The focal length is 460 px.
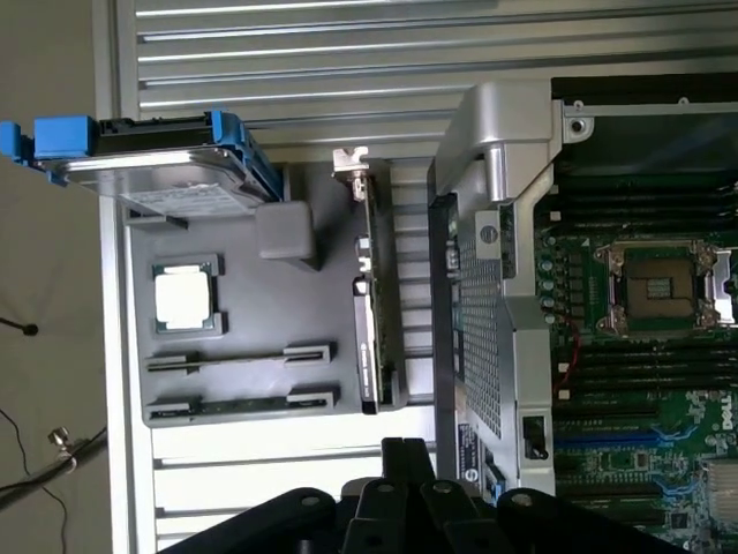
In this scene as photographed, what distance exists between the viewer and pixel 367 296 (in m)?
0.294

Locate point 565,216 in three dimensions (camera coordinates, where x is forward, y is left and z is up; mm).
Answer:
(359, -157, 52)

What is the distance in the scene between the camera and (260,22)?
1.272 ft

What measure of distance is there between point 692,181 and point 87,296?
1359 mm

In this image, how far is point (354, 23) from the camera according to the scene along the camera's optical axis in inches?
15.23

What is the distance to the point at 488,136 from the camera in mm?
213

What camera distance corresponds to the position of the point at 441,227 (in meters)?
0.362

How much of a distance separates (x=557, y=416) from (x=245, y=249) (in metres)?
0.283

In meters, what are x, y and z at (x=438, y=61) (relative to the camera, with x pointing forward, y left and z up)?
(0.387, -0.061, 0.189)

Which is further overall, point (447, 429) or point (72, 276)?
point (72, 276)

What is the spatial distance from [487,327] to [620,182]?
0.201m

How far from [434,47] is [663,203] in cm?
22.9

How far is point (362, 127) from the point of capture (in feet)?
1.263

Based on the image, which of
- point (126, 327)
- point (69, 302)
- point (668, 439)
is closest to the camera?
point (668, 439)

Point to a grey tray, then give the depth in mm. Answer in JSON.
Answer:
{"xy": [230, 230], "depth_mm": 374}

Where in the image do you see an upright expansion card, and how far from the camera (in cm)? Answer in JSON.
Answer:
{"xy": [366, 287], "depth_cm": 29.7}

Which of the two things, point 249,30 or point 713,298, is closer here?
point 713,298

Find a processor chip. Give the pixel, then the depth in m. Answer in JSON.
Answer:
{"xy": [183, 298], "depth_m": 0.358}

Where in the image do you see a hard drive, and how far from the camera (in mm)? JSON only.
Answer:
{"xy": [163, 172], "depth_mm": 244}

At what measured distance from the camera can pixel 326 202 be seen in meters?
0.375

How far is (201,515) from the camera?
1.228 ft
